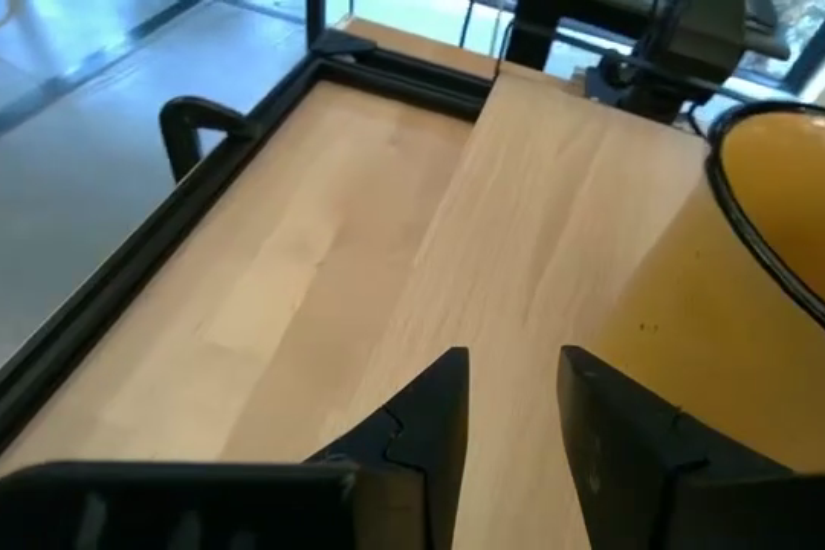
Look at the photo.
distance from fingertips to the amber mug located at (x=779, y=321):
5.3 cm
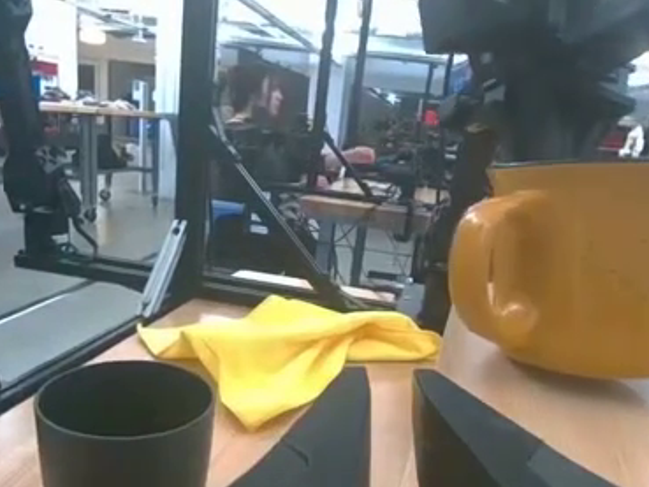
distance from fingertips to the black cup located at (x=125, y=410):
20.8 cm
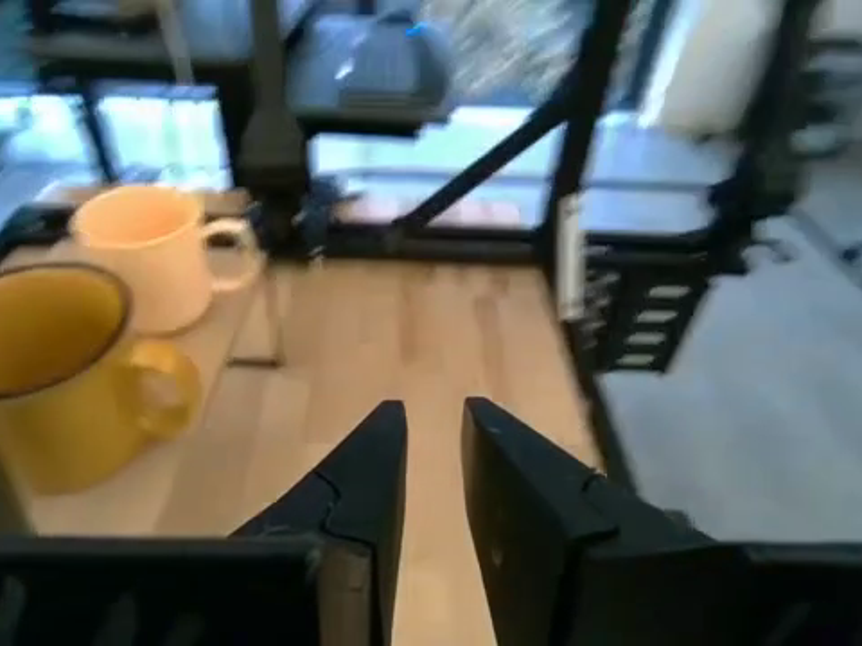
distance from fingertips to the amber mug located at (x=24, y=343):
35.6 cm
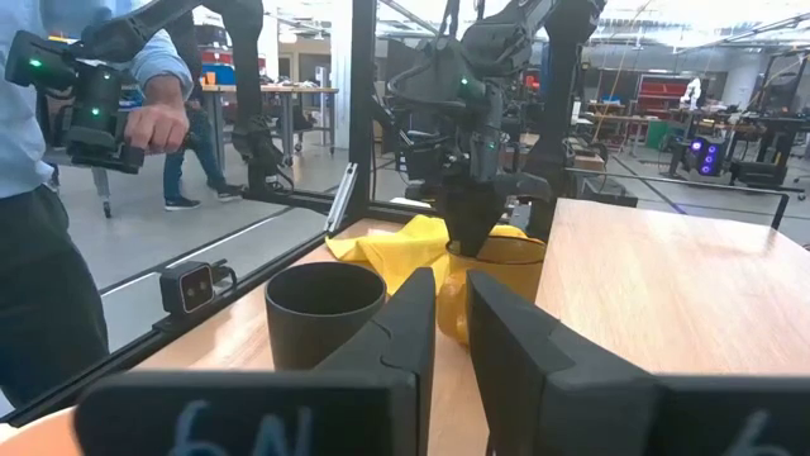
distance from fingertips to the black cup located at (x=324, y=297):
20.0 cm
